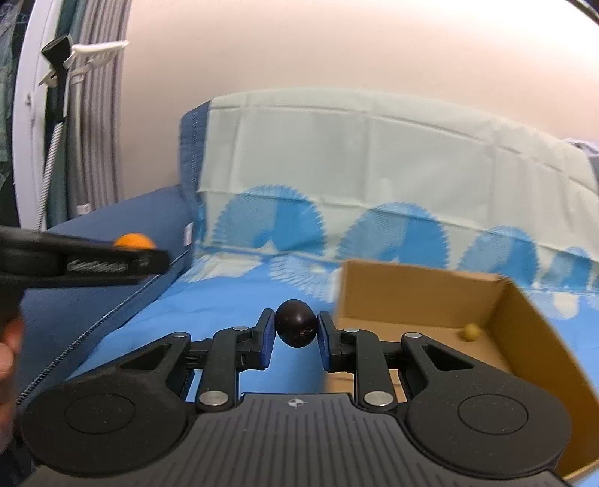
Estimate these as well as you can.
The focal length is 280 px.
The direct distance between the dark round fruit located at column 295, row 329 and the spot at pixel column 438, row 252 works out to 0.583 m.
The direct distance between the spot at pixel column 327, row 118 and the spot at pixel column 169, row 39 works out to 0.697 m.
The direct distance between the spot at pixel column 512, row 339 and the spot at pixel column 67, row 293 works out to 0.644 m.
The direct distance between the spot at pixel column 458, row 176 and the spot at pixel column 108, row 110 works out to 1.136 m.
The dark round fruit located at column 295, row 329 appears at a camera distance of 0.134 m.
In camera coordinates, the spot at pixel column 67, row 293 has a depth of 0.294 m.
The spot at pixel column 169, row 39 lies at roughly 0.703 m from the camera.
